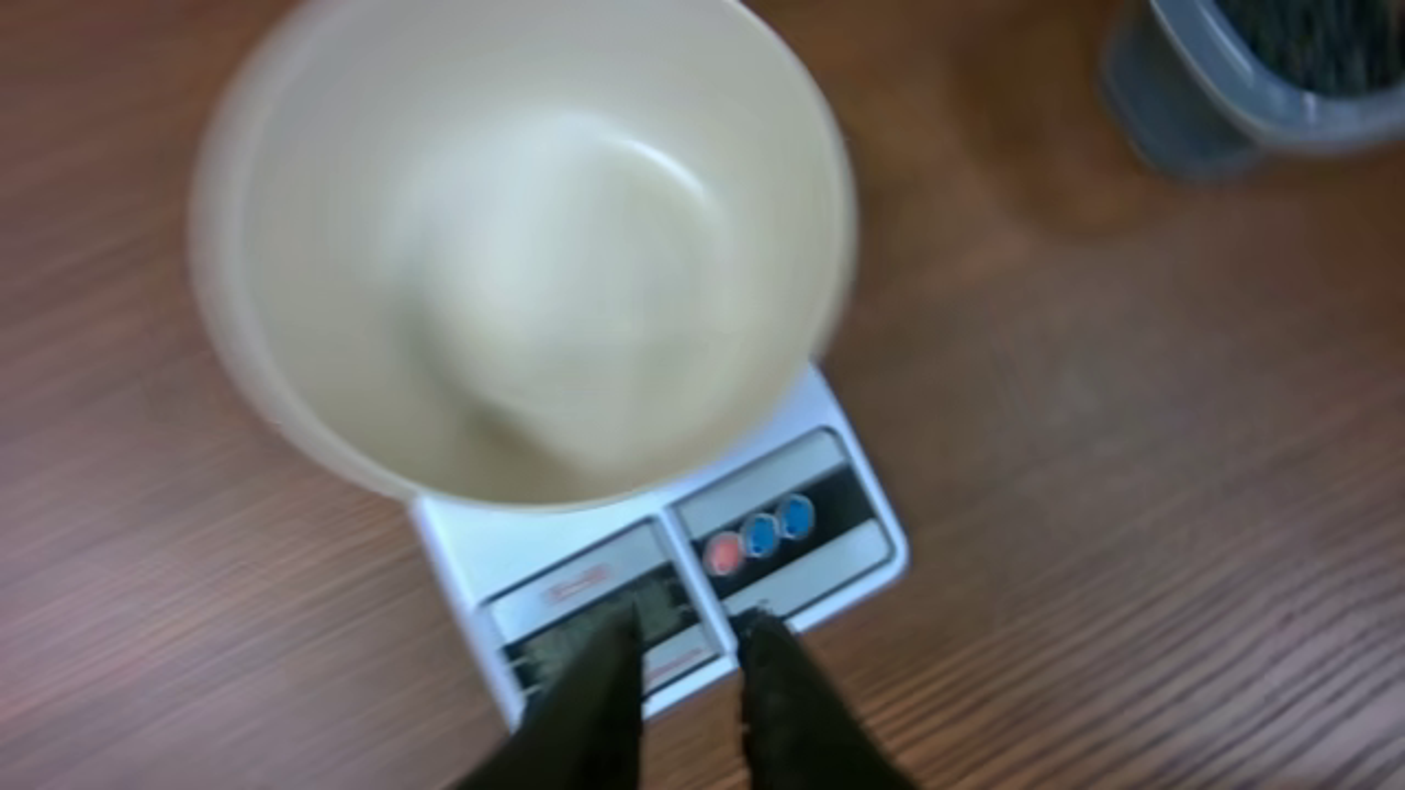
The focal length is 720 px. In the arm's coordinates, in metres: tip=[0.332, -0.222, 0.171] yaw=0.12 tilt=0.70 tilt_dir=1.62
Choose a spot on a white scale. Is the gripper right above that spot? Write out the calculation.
White scale: pixel (758, 538)
Going straight down, the gripper lands at: (673, 601)
Error right in the picture ≈ 0.030 m
Error up in the picture ≈ 0.023 m
Picture right, in the arm's axes = (cos(yaw), sin(yaw)) = (cos(0.12), sin(0.12)) = (0.993, 0.120)
Picture up, in the arm's axes = (-sin(yaw), cos(yaw)) = (-0.120, 0.993)
Move = error right * picture right + error up * picture up = 0.030 * (0.993, 0.120) + 0.023 * (-0.120, 0.993) = (0.027, 0.026) m
New position = tip + move = (0.332, -0.222) + (0.027, 0.026) = (0.359, -0.196) m
Length of the move = sqrt(0.027^2 + 0.026^2) = 0.037 m
Lined up (within 0.02 m)? 0.037 >= 0.02, so no
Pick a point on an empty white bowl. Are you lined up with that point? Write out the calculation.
Empty white bowl: pixel (530, 244)
Going straight down, the gripper lands at: (673, 601)
Error right in the picture ≈ -0.055 m
Error up in the picture ≈ 0.123 m
Picture right, in the arm's axes = (cos(yaw), sin(yaw)) = (cos(0.12), sin(0.12)) = (0.993, 0.120)
Picture up, in the arm's axes = (-sin(yaw), cos(yaw)) = (-0.120, 0.993)
Move = error right * picture right + error up * picture up = -0.055 * (0.993, 0.120) + 0.123 * (-0.120, 0.993) = (-0.069, 0.116) m
New position = tip + move = (0.332, -0.222) + (-0.069, 0.116) = (0.263, -0.106) m
Length of the move = sqrt((-0.069)^2 + 0.116^2) = 0.135 m
Lined up (within 0.02 m)? 0.135 >= 0.02, so no
